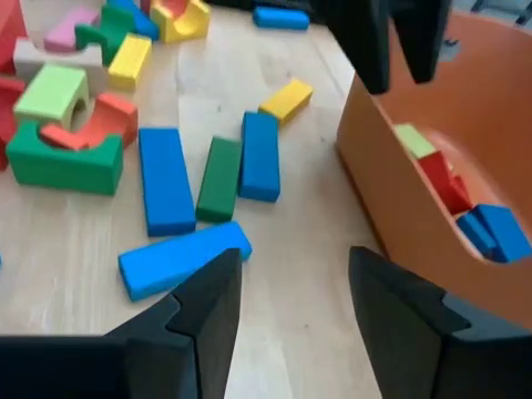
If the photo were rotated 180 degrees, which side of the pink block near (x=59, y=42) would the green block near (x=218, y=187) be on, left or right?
Left.
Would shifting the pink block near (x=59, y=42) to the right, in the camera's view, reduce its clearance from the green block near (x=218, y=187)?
Yes.
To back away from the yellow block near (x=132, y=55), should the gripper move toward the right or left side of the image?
Right.
